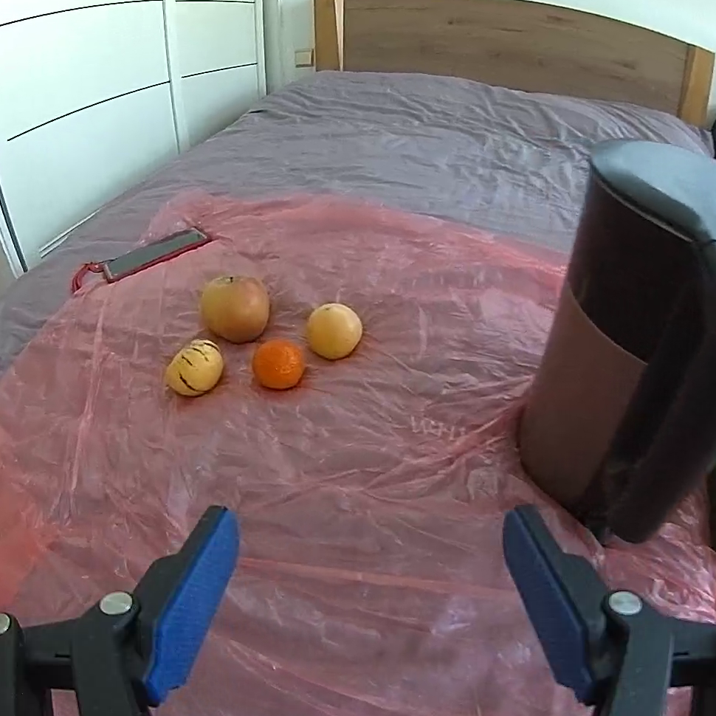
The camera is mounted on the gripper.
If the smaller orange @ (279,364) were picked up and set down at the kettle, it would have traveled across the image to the right.
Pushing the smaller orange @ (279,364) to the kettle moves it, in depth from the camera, closer
